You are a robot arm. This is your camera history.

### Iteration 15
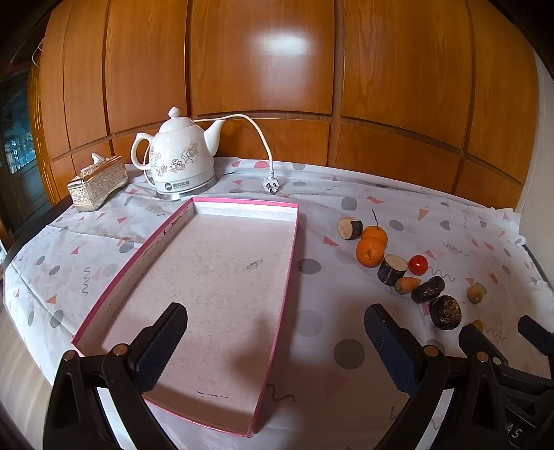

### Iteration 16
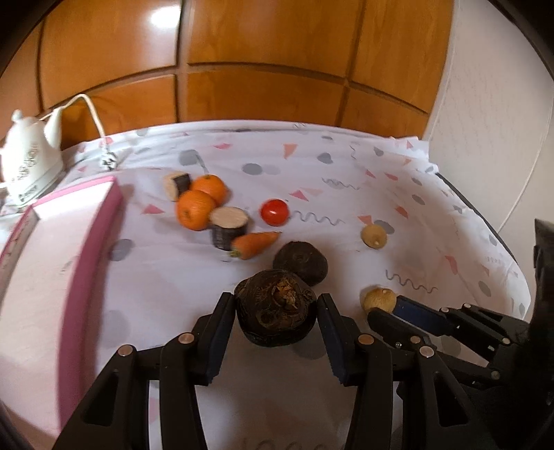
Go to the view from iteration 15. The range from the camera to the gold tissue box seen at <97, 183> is 397 millimetres.
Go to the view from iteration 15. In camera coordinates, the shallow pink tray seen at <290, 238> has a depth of 295 millimetres.

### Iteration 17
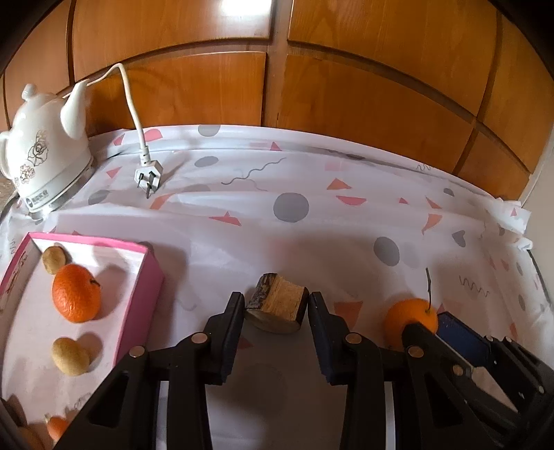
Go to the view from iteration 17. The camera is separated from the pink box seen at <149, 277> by 110 millimetres.
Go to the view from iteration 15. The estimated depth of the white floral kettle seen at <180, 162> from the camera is 375 millimetres.
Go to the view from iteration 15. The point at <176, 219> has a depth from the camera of 306 millimetres.
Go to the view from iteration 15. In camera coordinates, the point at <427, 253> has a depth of 290 millimetres.
